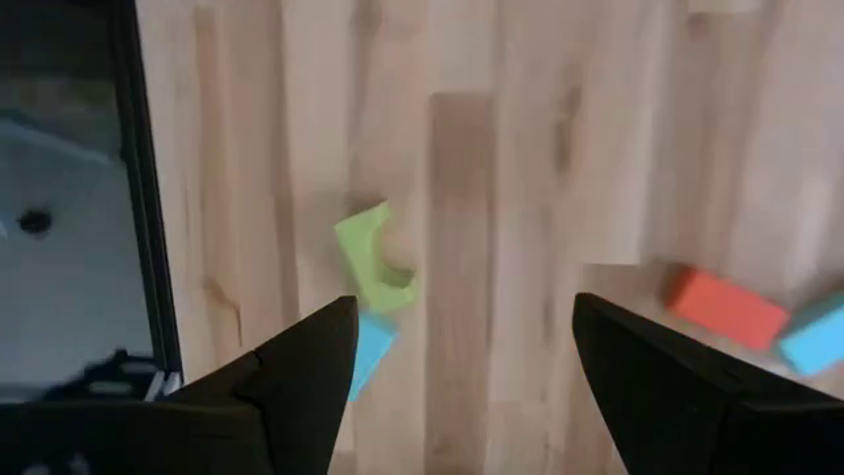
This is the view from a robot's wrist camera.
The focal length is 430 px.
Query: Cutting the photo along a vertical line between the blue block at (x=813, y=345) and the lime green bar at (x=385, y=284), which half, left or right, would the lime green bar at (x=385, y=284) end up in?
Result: left
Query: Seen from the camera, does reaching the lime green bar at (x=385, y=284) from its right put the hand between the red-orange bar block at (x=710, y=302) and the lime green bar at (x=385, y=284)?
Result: yes
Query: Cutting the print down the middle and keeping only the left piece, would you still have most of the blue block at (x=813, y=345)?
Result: no
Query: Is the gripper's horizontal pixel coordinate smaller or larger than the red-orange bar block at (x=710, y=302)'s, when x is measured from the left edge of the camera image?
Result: smaller
